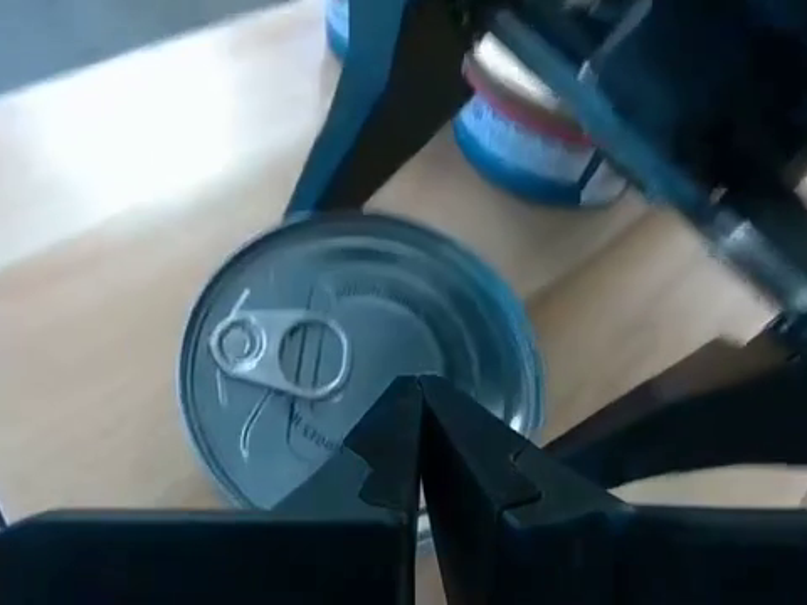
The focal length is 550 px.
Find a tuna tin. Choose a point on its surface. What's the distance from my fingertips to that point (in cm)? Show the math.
Where the fingertips would meet: at (424, 402), depth: about 11.0 cm
Tuna tin: at (353, 301), depth: about 13.4 cm
Forward = object depth - fingertip depth = 13.4 - 11.0 = 2.4 cm
Right of the fingertips: about -1.5 cm
Down from the fingertips: about -2.1 cm
Total distance = sqrt(forward^2 + right^2 + down^2) = sqrt(2.4^2 + (-1.5)^2 + (-2.1)^2) = 3.5 cm
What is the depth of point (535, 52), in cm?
12.0
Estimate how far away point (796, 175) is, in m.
0.10
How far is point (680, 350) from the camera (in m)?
0.23
